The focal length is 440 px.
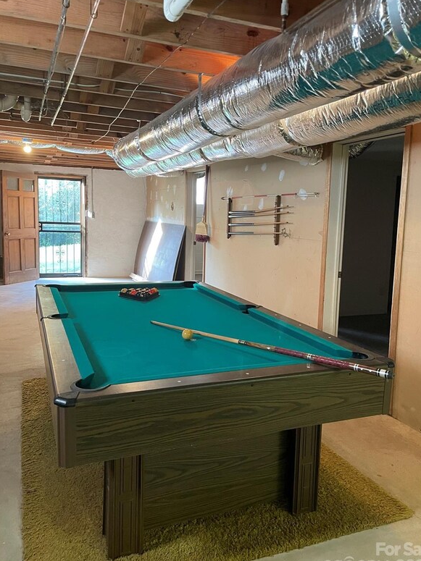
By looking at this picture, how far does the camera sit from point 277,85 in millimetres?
2030

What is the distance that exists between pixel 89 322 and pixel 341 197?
2364 millimetres

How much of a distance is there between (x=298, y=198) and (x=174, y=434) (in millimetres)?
3078

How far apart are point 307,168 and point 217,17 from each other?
2.07 metres

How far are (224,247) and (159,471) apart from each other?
13.2ft

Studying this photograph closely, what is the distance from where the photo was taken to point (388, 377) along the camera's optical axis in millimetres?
1713

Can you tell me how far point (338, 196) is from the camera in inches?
146

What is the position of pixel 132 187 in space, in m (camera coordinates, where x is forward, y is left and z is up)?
(9.20, 1.63, 1.95)

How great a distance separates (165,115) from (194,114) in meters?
0.68

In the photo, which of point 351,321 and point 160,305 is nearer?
point 160,305

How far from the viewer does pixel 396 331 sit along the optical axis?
3073 mm

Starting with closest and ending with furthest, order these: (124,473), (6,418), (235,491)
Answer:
1. (124,473)
2. (235,491)
3. (6,418)

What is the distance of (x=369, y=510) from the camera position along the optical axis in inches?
82.2

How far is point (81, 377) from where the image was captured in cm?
156

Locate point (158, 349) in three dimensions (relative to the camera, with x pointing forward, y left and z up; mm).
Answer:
(2012, 236, -316)

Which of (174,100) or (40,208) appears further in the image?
(40,208)

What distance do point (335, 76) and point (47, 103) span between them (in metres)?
3.27

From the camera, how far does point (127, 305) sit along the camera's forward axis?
296cm

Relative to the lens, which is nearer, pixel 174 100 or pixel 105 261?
pixel 174 100

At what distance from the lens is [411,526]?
79.1 inches

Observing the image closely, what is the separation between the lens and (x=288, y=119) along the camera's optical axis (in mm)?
3013

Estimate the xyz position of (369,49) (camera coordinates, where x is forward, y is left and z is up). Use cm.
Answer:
(151, -55, 80)

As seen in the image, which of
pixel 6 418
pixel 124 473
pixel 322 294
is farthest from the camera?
pixel 322 294
